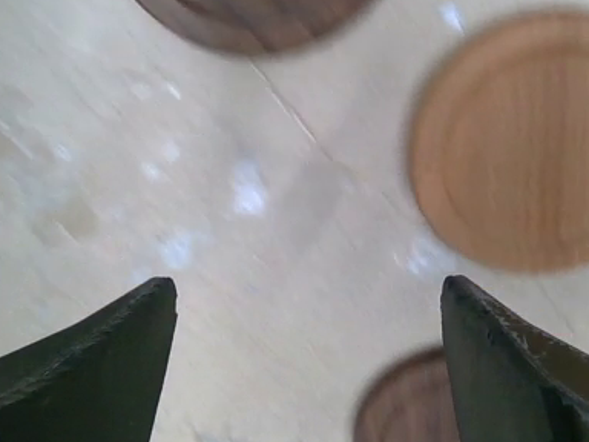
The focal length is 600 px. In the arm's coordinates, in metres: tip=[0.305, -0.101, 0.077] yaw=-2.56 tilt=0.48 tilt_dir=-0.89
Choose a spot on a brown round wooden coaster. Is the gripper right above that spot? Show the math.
Brown round wooden coaster: pixel (405, 435)
Going straight down, the gripper lands at: (324, 199)
Offset right in the picture: about 0.032 m
Offset up in the picture: about -0.101 m
Picture right, in the arm's axes = (cos(yaw), sin(yaw)) = (cos(-2.56), sin(-2.56)) = (-0.836, -0.549)
Picture up, in the arm's axes = (-sin(yaw), cos(yaw)) = (0.549, -0.836)
Move = offset right * picture right + offset up * picture up = 0.032 * (-0.836, -0.549) + (-0.101) * (0.549, -0.836) = (-0.082, 0.067) m
New position = tip + move = (0.305, -0.101) + (-0.082, 0.067) = (0.223, -0.034) m
Distance to move = sqrt((-0.082)^2 + 0.067^2) = 0.106 m
Lined up (within 0.02 m)? 0.106 >= 0.02, so no
